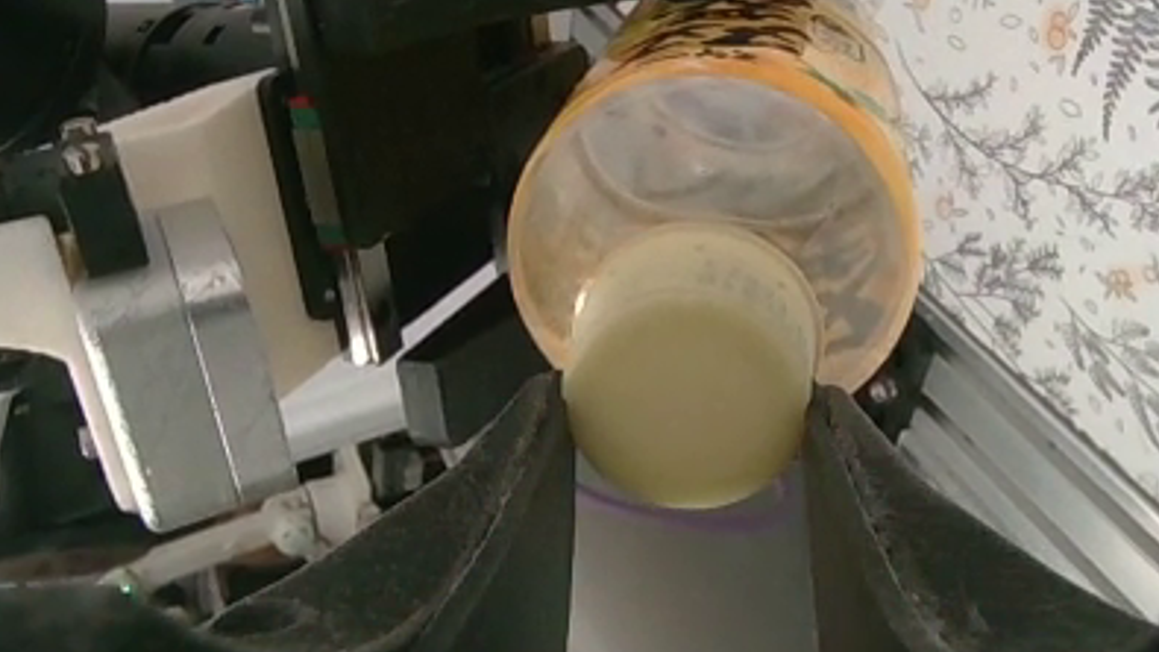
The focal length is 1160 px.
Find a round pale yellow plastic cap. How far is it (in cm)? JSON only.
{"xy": [690, 365], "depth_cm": 13.9}
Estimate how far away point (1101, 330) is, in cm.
42.7
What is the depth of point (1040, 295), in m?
0.454
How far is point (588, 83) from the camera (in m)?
0.179
